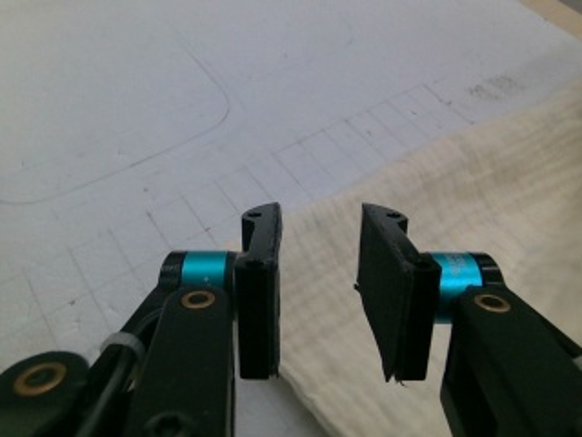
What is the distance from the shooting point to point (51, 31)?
260 millimetres

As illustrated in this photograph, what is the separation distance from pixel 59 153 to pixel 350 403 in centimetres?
19.1

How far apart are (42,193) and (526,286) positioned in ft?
0.824

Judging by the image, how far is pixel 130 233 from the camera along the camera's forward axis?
18.9 cm

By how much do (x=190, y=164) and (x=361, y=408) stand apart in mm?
148

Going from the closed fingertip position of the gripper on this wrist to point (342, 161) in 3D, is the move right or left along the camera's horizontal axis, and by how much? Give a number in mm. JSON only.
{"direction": "right", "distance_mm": 24}

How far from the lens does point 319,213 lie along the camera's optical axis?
0.211 m

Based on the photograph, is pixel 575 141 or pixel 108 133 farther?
pixel 575 141

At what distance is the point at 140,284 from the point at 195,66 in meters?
0.158

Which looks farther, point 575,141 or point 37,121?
point 575,141

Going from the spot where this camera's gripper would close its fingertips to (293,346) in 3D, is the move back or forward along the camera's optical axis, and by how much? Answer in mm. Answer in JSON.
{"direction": "forward", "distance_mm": 59}

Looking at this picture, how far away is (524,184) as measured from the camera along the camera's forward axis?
24.5 centimetres

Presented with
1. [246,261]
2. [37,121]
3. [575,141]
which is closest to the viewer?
[246,261]

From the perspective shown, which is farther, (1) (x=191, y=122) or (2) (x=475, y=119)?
(2) (x=475, y=119)

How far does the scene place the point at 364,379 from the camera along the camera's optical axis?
17.1 cm

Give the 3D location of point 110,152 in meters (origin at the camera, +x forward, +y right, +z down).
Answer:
(0.213, -0.099, -0.036)

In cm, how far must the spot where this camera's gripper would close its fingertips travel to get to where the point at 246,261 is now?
4.0

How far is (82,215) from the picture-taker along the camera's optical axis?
19.0cm

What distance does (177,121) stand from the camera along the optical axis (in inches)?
9.20

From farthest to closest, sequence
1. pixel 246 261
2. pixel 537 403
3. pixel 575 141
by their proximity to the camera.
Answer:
pixel 575 141, pixel 246 261, pixel 537 403

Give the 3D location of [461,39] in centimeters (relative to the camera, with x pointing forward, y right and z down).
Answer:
(33.9, 14.5, -15.3)

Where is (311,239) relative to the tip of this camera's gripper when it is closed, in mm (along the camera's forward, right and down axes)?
(90, 4, 3)

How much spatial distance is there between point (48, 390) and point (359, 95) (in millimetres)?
260

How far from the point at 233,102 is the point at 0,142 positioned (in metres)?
0.131

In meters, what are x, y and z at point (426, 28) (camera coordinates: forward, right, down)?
(0.340, 0.116, -0.163)

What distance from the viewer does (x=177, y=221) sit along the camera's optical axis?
0.647 ft

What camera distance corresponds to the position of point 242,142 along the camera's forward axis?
0.763ft
